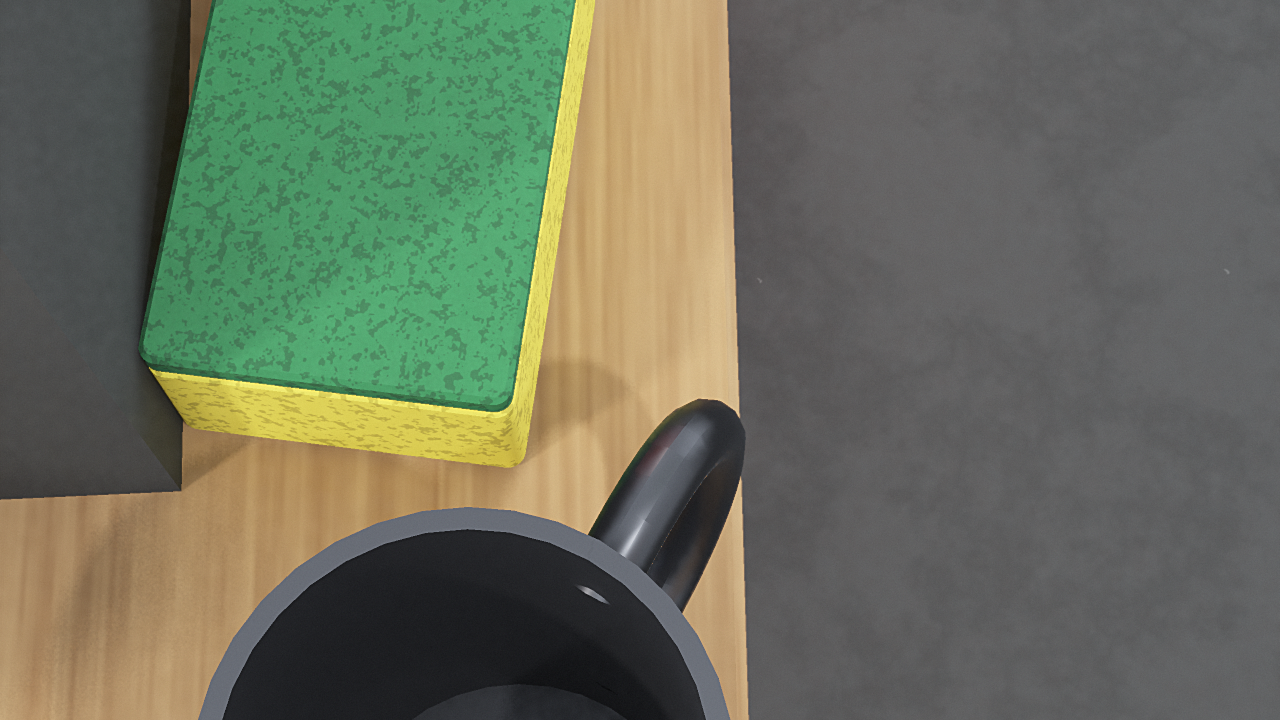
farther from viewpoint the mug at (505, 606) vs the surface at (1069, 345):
The surface at (1069, 345).
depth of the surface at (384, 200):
0.398 m.
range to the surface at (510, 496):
0.422 m.
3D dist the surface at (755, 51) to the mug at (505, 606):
0.998 m.
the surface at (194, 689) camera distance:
0.412 m.
